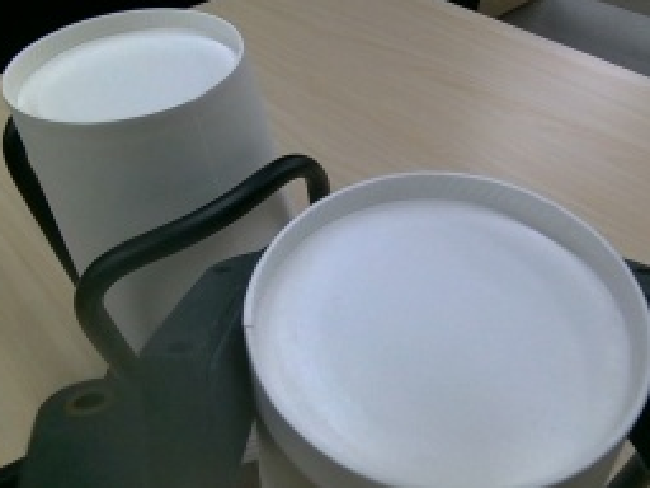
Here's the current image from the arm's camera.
Between the topmost cup at pixel <450, 336> and the surface at <587, 161>, the one closer to the camera is the topmost cup at pixel <450, 336>.
Measured from the camera, the surface at <313, 257> is 0.089 m away.
The surface at <521, 336> lies at a distance from the topmost cup at pixel <450, 336> of about 0.010 m.
From where the picture was taken, the surface at <605, 280> is about 0.081 m away.
The actual distance between the surface at <237, 158> and the surface at <605, 280> is close to 0.087 m.
Behind the surface at <521, 336>, at a greater camera distance, sits the surface at <237, 158>, by 0.058 m.
